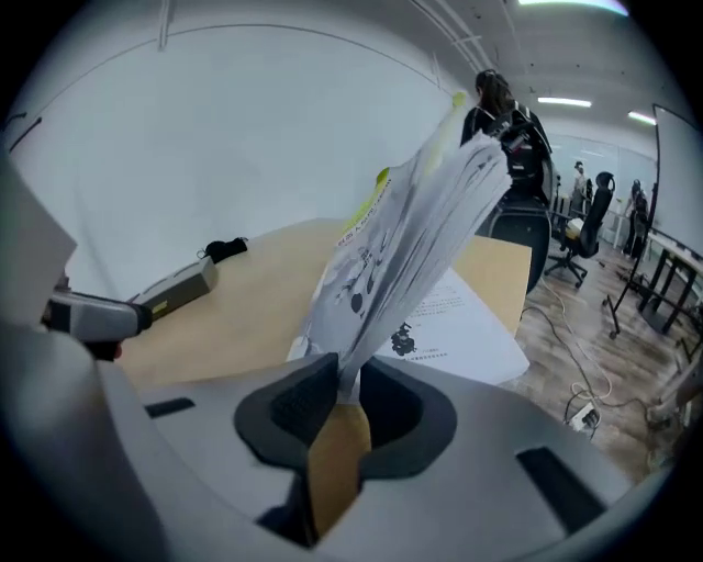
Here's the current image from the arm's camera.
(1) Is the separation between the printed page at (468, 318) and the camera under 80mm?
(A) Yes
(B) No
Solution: B
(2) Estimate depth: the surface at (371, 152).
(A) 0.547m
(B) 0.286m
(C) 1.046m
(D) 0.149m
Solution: C
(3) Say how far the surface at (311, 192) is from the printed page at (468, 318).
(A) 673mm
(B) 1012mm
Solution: B
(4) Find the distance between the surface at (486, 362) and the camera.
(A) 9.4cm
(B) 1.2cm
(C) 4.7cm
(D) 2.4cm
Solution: A
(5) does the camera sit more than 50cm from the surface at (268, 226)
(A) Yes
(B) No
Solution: A
